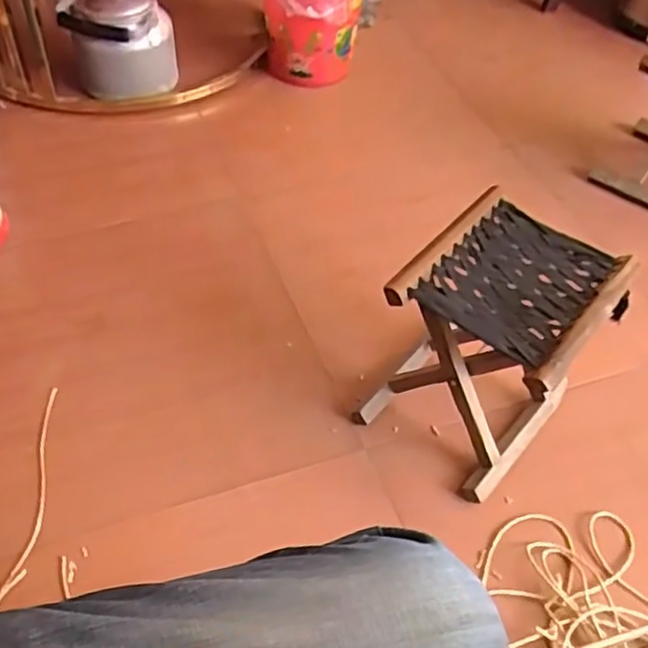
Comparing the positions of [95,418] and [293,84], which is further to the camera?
[293,84]

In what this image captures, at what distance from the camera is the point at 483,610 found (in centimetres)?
37.2

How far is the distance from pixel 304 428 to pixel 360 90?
34.49 inches

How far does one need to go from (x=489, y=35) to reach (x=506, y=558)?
1391 mm

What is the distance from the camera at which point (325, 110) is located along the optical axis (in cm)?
152.3

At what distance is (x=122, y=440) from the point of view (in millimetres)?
938

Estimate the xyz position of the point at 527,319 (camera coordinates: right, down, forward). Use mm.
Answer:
(244, 0, 837)

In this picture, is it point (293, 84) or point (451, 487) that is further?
point (293, 84)

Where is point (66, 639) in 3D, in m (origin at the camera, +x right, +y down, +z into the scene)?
(-0.140, 0.172, 0.344)

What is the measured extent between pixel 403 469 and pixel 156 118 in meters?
0.933

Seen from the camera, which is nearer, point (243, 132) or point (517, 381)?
point (517, 381)

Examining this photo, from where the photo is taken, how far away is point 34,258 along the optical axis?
45.45 inches

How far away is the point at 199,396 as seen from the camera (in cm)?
100.9

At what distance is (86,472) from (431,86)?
1.068 meters

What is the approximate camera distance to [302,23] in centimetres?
145.4

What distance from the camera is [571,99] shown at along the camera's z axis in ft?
5.375

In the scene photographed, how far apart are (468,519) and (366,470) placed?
0.499ft

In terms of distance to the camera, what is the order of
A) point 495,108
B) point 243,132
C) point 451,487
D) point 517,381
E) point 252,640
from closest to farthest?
point 252,640 < point 451,487 < point 517,381 < point 243,132 < point 495,108

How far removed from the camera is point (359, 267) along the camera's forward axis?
1.249 metres

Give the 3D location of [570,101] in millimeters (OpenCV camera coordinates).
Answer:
(556, -493, 1637)

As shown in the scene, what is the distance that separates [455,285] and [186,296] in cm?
47.2

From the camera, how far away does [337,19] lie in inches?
56.47

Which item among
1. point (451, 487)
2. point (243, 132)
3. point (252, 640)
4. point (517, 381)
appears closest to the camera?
point (252, 640)
